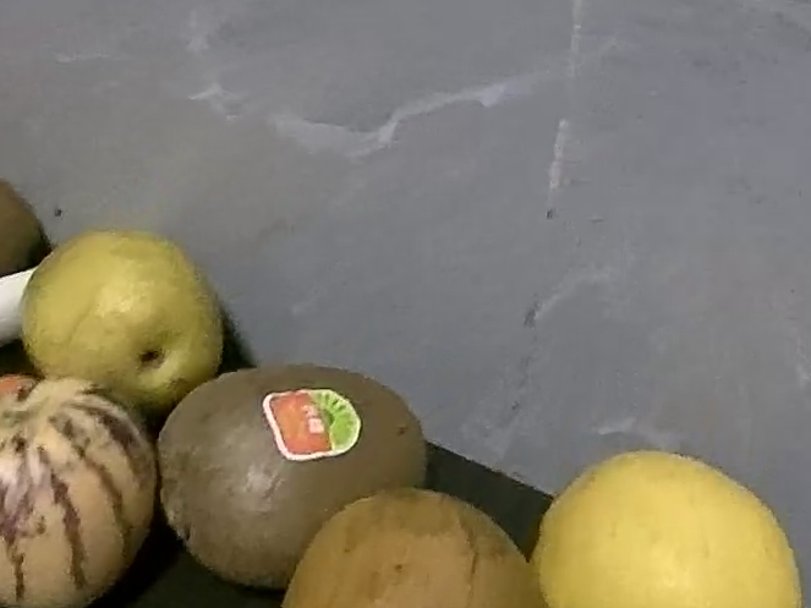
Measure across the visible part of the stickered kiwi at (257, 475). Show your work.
True size ≈ 5.9 cm
Edge pixels: (178, 534), (382, 384)
Size in pixels = √((382 − 178)² + (534 − 384)²) = 253 px
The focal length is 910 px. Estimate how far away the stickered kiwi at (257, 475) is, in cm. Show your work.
Depth = focal length × true size ÷ size in pixels = 910 × 5.9 ÷ 253 = 21.2 cm
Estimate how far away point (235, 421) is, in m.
0.197
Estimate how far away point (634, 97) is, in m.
0.171
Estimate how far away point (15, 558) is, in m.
0.181
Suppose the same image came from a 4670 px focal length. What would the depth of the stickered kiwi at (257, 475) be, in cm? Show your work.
Depth = focal length × true size ÷ size in pixels = 4670 × 5.9 ÷ 253 = 108.9 cm
